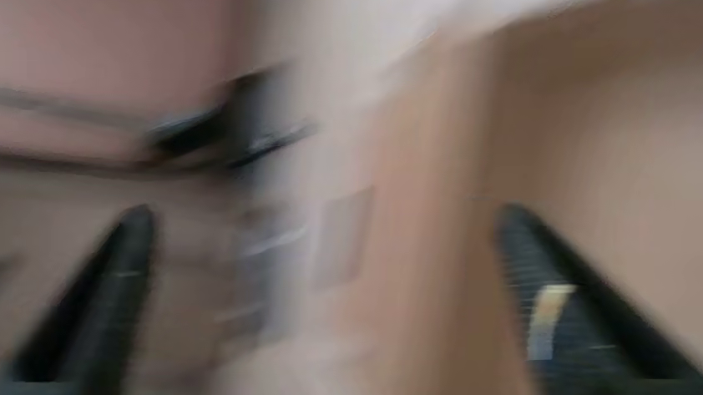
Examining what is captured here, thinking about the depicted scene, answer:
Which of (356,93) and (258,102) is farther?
(258,102)

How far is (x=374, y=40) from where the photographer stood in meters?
0.819

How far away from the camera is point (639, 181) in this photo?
423 millimetres

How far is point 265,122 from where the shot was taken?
118.5 centimetres

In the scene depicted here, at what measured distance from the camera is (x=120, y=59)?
1.255 metres

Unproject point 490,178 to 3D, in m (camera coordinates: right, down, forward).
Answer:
(0.115, -0.015, 0.474)

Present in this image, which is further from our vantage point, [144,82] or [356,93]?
[144,82]

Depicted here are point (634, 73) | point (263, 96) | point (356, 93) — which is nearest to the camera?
point (634, 73)

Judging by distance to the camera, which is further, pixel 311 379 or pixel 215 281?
pixel 215 281

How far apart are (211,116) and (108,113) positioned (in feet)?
0.804

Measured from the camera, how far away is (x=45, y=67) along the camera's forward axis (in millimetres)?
1171

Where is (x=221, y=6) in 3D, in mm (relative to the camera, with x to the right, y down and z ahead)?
(-334, -486, 1375)

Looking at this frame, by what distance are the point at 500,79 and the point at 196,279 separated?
38.57 inches

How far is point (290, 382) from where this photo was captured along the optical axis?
92.8 centimetres

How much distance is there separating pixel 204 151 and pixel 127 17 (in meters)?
0.366

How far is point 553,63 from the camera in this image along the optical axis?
1.489 ft

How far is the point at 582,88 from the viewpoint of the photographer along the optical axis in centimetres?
47.3

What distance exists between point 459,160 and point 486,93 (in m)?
0.060

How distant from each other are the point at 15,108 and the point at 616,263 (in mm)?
1214

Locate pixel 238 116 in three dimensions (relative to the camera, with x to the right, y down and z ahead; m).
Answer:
(-0.279, -0.196, 1.307)

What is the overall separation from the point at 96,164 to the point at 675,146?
1149 mm

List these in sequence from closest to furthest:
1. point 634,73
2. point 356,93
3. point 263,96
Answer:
point 634,73 < point 356,93 < point 263,96

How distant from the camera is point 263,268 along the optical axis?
3.585 ft
